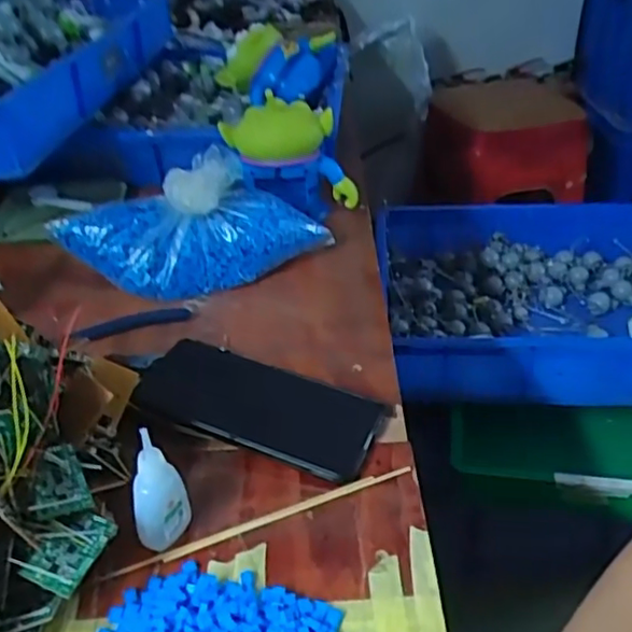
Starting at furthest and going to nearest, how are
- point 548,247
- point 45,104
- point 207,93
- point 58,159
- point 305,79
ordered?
point 548,247
point 207,93
point 305,79
point 58,159
point 45,104

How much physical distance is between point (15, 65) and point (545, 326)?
35.35 inches

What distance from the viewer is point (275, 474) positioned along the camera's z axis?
46.7 centimetres

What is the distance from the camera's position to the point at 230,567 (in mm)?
397

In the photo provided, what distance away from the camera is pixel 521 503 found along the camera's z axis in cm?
90.4

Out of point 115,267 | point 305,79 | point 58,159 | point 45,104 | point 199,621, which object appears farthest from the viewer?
point 305,79

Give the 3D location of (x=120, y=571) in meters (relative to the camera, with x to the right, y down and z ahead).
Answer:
(-0.117, 0.153, 0.402)

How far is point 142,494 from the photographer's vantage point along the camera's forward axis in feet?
1.288

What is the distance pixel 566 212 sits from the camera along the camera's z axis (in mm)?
1288

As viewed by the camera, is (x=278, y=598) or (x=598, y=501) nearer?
(x=278, y=598)

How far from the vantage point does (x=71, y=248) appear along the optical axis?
67.4cm

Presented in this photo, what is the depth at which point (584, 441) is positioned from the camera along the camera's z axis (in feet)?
3.380

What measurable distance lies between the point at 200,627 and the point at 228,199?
0.422 metres

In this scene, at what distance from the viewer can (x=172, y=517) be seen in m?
0.407

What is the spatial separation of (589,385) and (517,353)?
0.123 meters

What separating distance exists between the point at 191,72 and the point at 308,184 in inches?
23.09

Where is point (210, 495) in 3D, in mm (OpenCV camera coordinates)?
(-70, 120, 447)

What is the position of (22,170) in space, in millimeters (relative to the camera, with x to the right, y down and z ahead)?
(-317, -157, 723)

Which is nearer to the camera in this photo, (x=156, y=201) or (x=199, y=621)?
(x=199, y=621)

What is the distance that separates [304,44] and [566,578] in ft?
3.241

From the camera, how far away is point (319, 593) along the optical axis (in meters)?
0.379

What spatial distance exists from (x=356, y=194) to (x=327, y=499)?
42.7 cm

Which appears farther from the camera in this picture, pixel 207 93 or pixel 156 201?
pixel 207 93
